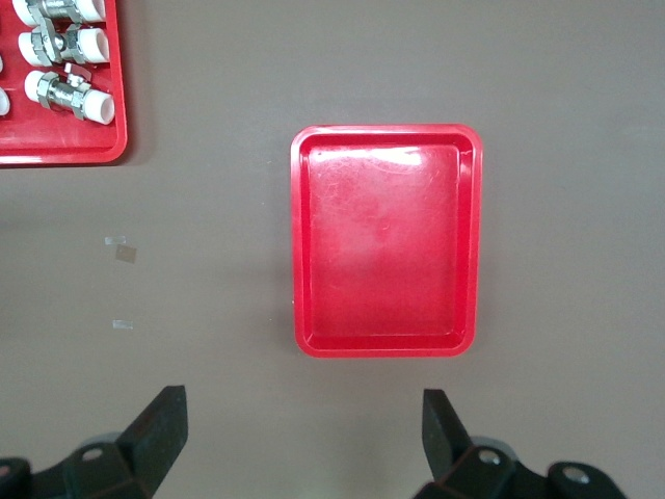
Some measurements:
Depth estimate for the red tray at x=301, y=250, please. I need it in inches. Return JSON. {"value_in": 22.5}
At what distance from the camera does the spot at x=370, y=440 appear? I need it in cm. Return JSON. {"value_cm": 64.7}
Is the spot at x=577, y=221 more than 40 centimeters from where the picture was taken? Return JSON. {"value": true}
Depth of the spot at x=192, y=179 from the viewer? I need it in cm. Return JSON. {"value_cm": 58.8}
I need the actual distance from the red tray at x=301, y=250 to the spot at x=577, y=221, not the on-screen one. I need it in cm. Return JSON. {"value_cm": 40.9}
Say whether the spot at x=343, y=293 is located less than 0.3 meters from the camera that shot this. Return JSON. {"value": false}
